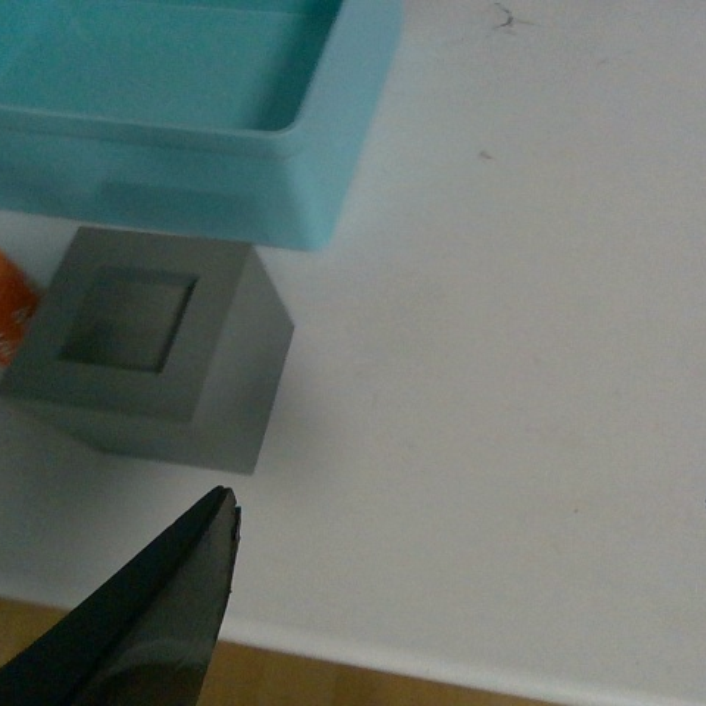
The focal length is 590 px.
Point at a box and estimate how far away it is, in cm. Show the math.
Position in the image: (150, 356)
Edges: (39, 310), (280, 375)
Span in the image = √((280 - 39)² + (375 - 310)²) = 250 px
Real span ≈ 11.9 cm
Distance from the camera = focal length · real span / span in the image = 590 · 11.9 / 250 = 28.1 cm
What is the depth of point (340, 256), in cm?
36.8
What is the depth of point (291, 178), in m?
0.296
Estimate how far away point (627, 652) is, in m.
0.263
